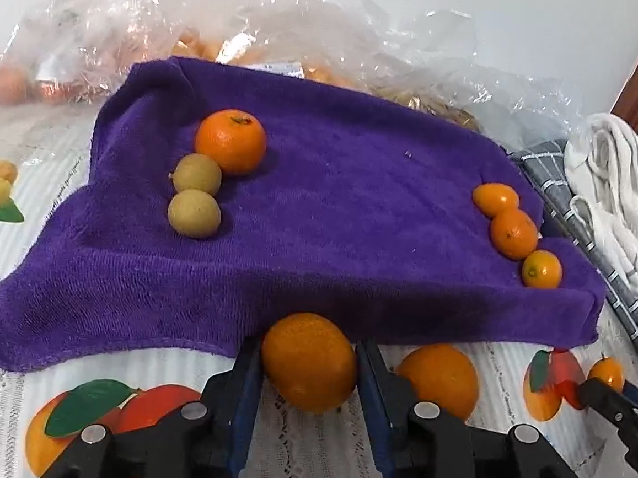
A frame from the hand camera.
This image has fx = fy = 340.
Q: Before I do anything, I need to know how wide the orange seen at (309, 361) is.
A: 2.9 centimeters
Q: the white towel seen at (591, 165) or the orange seen at (309, 361) nearer to camera
A: the orange
